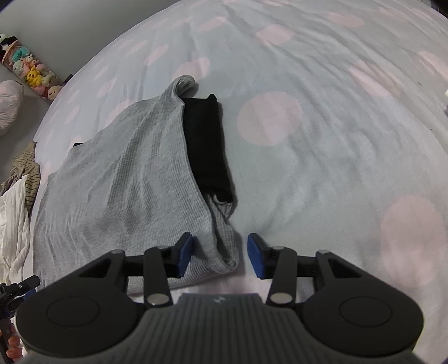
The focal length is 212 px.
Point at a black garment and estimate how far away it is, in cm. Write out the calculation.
Location: (209, 140)
Edges: (187, 154), (223, 147)
Span in the image = sqrt((223 - 187)^2 + (154 - 147)^2) = 37 px
Physical span ≈ 3.3 cm
Depth = focal length * physical span / span in the image = 212 * 3.3 / 37 = 18.9 cm
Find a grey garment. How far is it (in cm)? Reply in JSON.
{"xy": [123, 179], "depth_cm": 21.0}
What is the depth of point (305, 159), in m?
0.158
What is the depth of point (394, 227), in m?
0.109
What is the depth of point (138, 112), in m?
0.264
